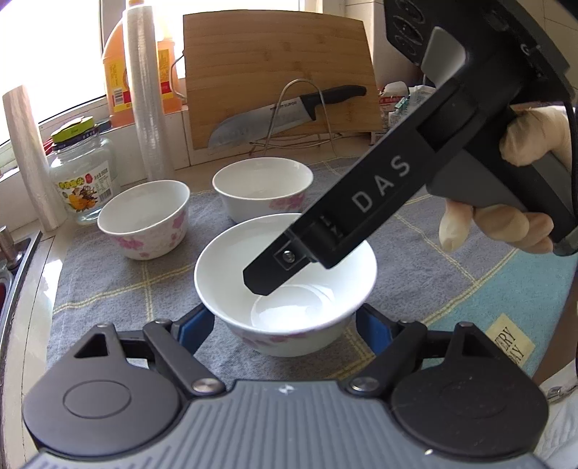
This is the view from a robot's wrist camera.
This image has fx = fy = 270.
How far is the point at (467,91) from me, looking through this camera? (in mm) 67 millimetres
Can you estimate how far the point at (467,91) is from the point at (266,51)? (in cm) 40.4 centimetres
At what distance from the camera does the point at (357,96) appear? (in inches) 16.9 inches
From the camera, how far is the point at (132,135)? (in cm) 37.6 centimetres
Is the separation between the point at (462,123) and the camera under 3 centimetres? No
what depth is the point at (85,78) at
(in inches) 14.4 inches
